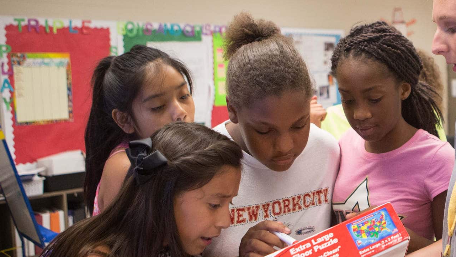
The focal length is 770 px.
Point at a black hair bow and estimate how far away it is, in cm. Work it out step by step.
Location: (144, 159)
Opposite edges: (139, 139), (149, 179)
Apparent size = sqrt((149 - 139)^2 + (179 - 139)^2) = 41 px
Actual size: about 7.9 cm
Depth = focal length * actual size / apparent size = 770 * 7.9 / 41 = 148.4 cm
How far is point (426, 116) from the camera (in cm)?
192.1
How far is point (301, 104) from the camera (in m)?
1.553
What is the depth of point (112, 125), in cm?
211.1
